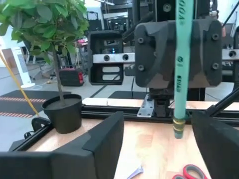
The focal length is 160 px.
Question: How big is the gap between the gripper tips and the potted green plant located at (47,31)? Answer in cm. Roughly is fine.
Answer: 39 centimetres.

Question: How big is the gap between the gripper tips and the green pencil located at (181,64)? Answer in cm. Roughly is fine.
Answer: 4 centimetres.

